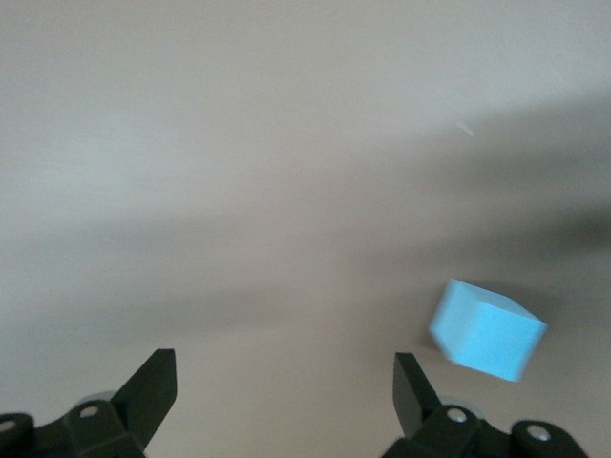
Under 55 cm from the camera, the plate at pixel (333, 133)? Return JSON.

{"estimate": null}

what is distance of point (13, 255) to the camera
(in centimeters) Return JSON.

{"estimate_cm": 37.5}

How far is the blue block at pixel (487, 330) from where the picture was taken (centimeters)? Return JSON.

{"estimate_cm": 29.7}

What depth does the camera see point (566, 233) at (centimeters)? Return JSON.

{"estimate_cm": 34.6}

